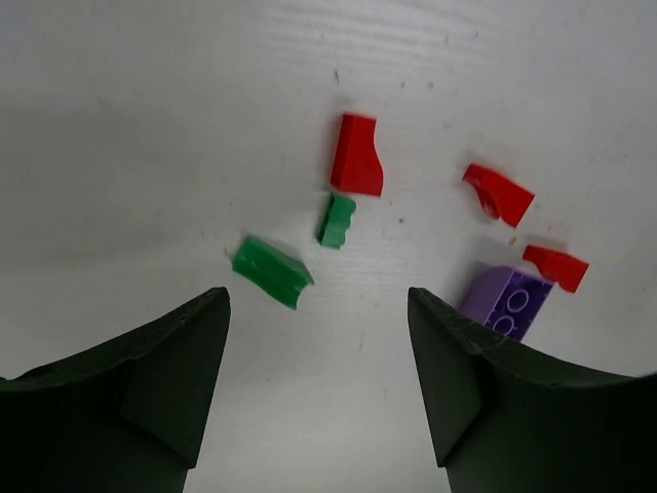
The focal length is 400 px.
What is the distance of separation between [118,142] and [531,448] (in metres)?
0.16

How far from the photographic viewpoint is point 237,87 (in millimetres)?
157

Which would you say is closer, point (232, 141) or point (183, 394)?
point (183, 394)

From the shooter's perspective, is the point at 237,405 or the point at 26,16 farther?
the point at 237,405

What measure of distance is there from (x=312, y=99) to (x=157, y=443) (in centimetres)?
13.4

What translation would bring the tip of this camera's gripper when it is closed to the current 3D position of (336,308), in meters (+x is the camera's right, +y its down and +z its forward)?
(0.008, 0.013, 0.057)

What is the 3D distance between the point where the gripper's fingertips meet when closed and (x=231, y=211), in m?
0.06

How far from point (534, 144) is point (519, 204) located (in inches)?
1.35

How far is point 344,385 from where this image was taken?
226mm

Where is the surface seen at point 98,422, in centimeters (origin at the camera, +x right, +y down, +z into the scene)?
(-4.1, 3.0, 7.0)

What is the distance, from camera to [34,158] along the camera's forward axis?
0.481 feet

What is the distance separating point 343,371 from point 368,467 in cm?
8.2

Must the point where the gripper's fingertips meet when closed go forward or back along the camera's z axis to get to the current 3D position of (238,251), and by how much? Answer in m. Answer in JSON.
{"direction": "forward", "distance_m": 0.031}

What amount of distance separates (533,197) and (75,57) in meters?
0.20

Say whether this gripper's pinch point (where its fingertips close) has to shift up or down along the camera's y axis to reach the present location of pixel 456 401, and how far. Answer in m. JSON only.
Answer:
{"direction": "down", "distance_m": 0.019}

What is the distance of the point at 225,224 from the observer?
175mm

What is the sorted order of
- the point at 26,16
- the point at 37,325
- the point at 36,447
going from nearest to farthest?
the point at 36,447
the point at 26,16
the point at 37,325

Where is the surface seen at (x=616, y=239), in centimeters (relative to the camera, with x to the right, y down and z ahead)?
(17.4, -0.8, 24.3)

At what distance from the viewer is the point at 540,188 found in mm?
214

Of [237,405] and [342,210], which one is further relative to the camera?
[237,405]

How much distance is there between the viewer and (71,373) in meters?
0.07

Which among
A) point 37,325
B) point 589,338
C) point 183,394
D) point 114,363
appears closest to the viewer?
point 114,363

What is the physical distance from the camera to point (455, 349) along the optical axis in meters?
0.10

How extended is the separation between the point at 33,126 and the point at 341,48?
119 millimetres

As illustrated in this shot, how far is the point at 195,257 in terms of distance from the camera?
17.7 centimetres

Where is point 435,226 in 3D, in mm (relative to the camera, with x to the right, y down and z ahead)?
(53, -13, 204)

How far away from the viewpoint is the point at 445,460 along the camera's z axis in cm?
10.5
